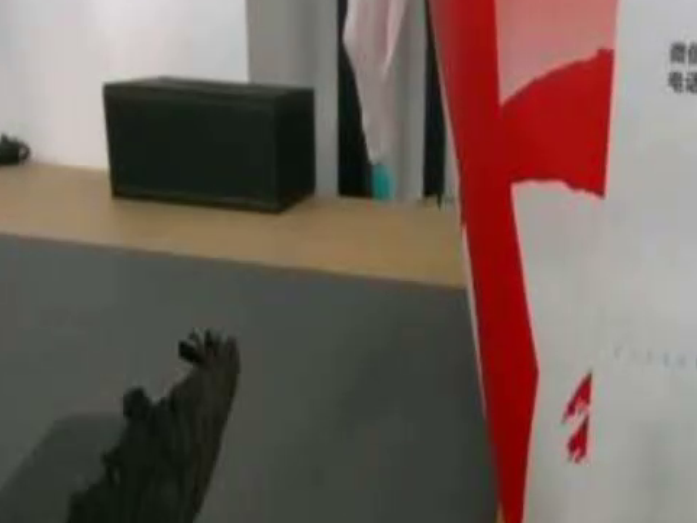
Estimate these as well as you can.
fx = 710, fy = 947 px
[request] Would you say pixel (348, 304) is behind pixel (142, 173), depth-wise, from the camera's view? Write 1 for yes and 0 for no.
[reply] 0
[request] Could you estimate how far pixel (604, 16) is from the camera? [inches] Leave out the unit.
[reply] 7.9
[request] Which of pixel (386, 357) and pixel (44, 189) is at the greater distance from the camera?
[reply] pixel (44, 189)
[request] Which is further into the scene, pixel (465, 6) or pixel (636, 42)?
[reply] pixel (465, 6)
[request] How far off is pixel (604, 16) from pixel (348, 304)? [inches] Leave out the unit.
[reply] 15.2
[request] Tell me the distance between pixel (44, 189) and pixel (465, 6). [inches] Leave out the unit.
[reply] 30.3
